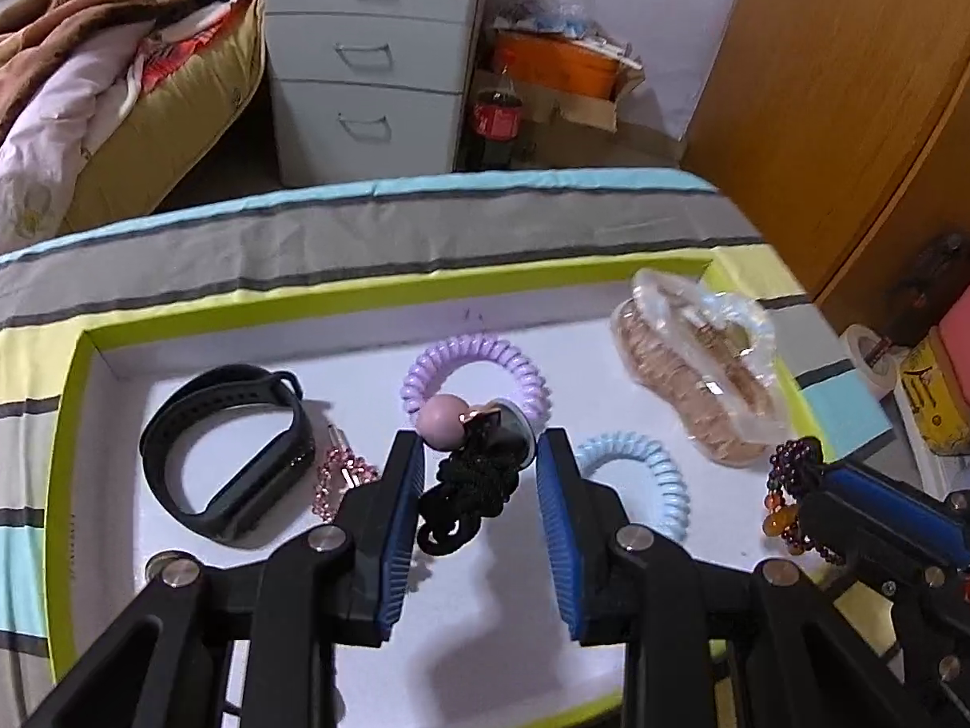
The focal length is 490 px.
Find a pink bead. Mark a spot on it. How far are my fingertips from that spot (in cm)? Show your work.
Where the fingertips would meet: pixel (476, 445), depth ~ 13.1 cm
Pink bead: pixel (438, 422), depth ~ 12.4 cm
Forward = object depth - fingertip depth = 12.4 - 13.1 = -0.7 cm
Right of the fingertips ~ -1.0 cm
Down from the fingertips ~ -0.8 cm
Total distance = sqrt(forward**2 + right**2 + down**2) = sqrt((-0.7)**2 + (-1.0)**2 + (-0.8)**2) = 1.5 cm
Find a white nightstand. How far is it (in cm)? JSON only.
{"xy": [371, 21], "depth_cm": 73.0}
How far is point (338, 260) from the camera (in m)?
0.226
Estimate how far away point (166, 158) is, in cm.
61.3
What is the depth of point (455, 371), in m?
0.194
